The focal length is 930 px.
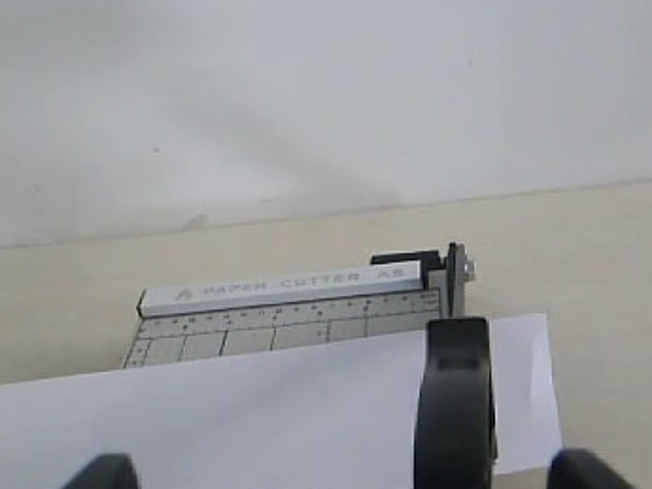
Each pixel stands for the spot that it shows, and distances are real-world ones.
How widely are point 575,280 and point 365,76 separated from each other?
0.189 metres

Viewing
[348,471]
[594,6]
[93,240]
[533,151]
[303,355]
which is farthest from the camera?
[93,240]

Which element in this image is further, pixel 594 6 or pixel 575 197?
pixel 575 197

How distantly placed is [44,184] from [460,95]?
30.6 cm

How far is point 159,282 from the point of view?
634 mm

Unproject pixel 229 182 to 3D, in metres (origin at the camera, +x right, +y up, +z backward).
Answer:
(-0.069, 0.044, -0.666)

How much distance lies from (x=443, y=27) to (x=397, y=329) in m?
0.211

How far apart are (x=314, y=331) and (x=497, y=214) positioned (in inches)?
7.61

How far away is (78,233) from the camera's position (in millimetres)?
706

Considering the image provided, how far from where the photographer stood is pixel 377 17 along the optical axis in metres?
0.587

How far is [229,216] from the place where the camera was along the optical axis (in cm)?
68.3

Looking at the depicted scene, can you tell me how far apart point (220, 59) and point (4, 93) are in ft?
0.504

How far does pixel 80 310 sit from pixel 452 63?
0.293m

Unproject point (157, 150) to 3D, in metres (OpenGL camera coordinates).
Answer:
(-0.118, 0.066, -0.658)

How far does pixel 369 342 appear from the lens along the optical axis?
47.6 centimetres

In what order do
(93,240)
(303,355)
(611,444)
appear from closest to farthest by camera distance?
1. (611,444)
2. (303,355)
3. (93,240)

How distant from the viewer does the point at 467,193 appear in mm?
650

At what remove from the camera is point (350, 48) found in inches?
23.63

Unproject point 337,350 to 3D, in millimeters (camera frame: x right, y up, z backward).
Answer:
(6, -54, -476)

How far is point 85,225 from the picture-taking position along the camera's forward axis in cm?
70.1

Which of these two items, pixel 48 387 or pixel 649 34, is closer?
pixel 48 387

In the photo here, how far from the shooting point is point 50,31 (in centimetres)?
61.6
